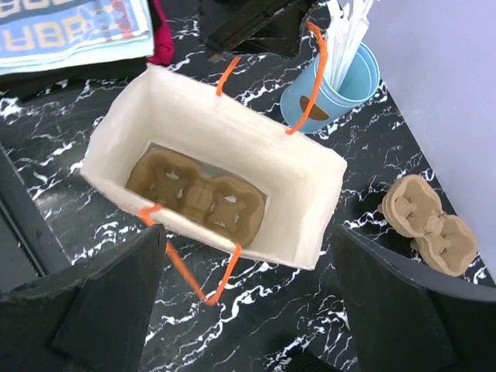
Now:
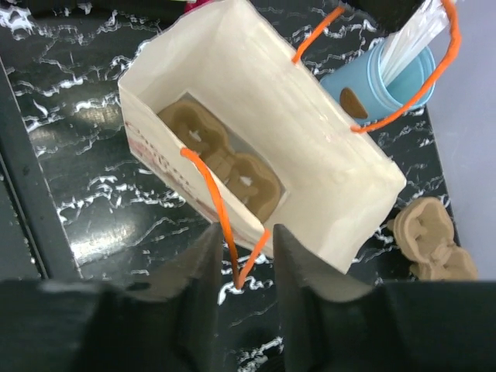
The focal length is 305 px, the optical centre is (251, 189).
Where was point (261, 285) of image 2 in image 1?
[270, 291]
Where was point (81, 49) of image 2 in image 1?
[65, 118]
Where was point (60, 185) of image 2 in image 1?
[70, 239]
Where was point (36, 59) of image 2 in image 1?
[28, 136]
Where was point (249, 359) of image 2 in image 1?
[275, 363]
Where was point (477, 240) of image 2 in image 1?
[469, 204]
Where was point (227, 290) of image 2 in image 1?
[239, 302]
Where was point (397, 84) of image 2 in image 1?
[350, 81]
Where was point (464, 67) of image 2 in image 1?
[410, 51]
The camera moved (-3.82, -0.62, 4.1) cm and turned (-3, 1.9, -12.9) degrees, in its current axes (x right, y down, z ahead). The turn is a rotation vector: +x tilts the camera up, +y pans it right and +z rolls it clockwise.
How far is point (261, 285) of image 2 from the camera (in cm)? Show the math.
In image 1: (270, 291)
Lens distortion: small
Without the rotation = (270, 291) rotated by (3, -1.9, 12.9) degrees = (239, 274)
Shift in x = 239 − 261 = -22 px
Pixels from centre = 239 − 251 = -12 px
Depth = (focal length × move right − pixels from centre × move ahead) ÷ shift = (305 × (-3.82) − (-12) × 4.1) ÷ (-22) = (-1165.1 − (-49.2)) ÷ (-22) = -1115.9 ÷ (-22) = 50.7 cm
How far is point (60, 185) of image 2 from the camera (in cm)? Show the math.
In image 1: (70, 239)
Lens distortion: small
Without the rotation = (70, 239) rotated by (3, -1.9, 12.9) degrees = (52, 180)
Shift in x = 52 − 60 = -8 px, too small to triangulate
Depth ≈ 40.7 cm
